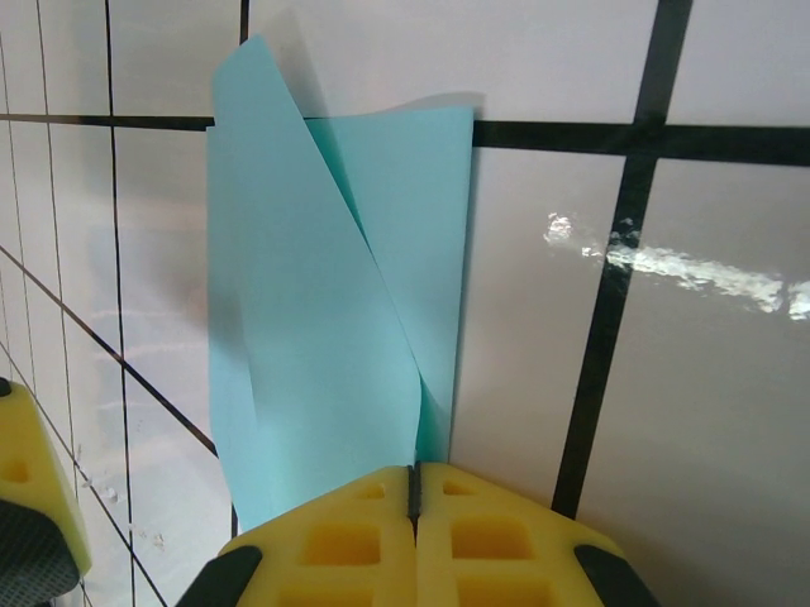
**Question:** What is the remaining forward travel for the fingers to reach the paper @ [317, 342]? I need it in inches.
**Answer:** 1.1

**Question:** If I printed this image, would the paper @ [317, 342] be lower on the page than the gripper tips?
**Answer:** no

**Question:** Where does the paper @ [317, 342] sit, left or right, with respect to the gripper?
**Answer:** left

